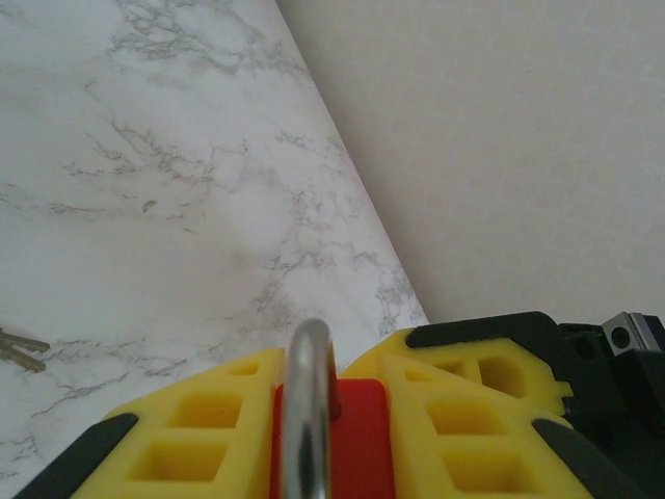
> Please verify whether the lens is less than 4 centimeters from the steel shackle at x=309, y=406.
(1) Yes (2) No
(2)
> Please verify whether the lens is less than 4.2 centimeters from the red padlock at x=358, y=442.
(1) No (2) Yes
(1)
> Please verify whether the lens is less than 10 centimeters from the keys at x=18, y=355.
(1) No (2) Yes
(1)
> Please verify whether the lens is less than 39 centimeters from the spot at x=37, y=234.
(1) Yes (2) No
(1)
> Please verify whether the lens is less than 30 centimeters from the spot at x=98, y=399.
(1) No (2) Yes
(2)
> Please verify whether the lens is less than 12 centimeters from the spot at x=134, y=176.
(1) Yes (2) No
(2)
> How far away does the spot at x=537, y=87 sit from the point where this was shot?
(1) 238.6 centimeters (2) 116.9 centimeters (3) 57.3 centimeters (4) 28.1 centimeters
(3)
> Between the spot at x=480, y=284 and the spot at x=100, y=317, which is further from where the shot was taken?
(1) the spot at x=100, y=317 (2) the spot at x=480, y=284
(2)
